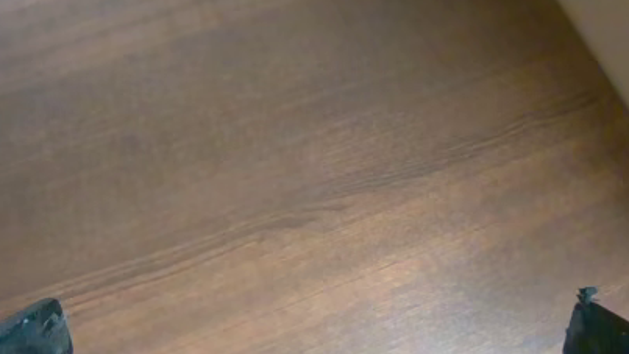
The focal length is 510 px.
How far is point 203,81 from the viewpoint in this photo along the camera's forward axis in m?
0.602

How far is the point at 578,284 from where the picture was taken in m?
0.552

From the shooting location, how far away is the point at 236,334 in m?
0.520

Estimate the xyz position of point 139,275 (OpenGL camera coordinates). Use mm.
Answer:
(-180, -101, -532)

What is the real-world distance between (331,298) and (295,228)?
0.270ft

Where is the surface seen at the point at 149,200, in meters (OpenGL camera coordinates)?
(-0.180, -0.025, -0.555)

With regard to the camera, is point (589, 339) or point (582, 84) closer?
point (589, 339)

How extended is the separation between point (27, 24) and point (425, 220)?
0.536 meters

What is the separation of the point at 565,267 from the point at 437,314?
154 mm

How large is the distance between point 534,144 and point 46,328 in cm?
59.8

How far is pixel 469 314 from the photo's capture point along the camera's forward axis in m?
0.537

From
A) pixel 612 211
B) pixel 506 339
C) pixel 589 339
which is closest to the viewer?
pixel 589 339

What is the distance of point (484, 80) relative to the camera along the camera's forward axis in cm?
62.1

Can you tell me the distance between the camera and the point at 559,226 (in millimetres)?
570

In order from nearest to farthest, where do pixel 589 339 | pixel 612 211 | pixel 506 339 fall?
1. pixel 589 339
2. pixel 506 339
3. pixel 612 211

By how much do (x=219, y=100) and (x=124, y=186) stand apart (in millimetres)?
144

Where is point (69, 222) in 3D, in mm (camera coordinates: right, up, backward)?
(-261, -48, -545)

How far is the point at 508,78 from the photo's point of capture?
0.624 metres

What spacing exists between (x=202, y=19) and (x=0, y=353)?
60.1 cm

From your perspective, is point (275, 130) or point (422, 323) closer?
point (422, 323)

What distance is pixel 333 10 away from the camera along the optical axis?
0.641 meters

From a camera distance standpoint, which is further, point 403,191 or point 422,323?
point 403,191

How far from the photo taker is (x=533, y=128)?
605mm
